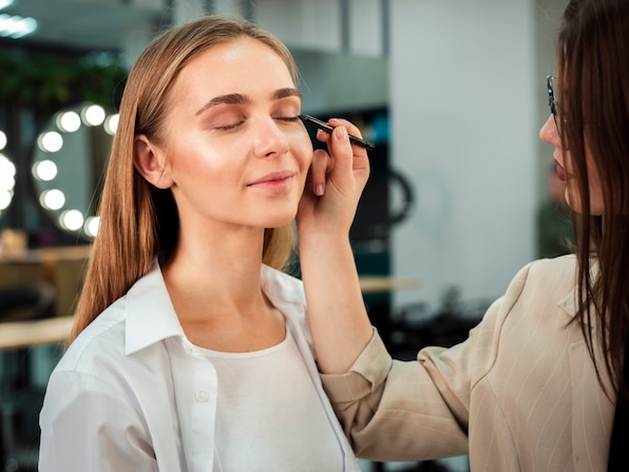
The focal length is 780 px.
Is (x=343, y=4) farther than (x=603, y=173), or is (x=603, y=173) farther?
(x=343, y=4)

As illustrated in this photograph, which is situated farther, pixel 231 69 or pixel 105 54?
pixel 105 54

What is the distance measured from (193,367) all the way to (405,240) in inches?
256

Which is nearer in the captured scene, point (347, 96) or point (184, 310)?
point (184, 310)

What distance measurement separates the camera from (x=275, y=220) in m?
1.27

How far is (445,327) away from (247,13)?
270cm

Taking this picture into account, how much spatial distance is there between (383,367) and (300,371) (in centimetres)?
16

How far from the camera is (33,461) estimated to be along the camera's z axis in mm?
4347

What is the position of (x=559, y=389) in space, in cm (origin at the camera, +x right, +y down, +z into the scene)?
(41, 26, 129)

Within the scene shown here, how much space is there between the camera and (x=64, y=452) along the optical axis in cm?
112

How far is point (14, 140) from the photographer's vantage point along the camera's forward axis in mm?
7865

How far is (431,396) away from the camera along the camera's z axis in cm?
145

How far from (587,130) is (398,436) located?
68cm

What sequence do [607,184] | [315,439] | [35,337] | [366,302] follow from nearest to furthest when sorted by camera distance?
[607,184]
[315,439]
[35,337]
[366,302]

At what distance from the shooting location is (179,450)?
47.2 inches

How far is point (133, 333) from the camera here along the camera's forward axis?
1212mm

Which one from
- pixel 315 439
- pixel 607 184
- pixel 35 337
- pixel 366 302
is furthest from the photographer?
pixel 366 302

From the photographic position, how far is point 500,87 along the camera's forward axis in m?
6.93

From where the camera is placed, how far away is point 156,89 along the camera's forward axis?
1298 millimetres

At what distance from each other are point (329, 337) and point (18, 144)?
724cm

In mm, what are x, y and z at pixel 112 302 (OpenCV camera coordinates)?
(-355, 117, 1365)

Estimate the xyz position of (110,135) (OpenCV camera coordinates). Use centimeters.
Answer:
(-204, -100, 776)

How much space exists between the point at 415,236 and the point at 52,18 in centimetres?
384
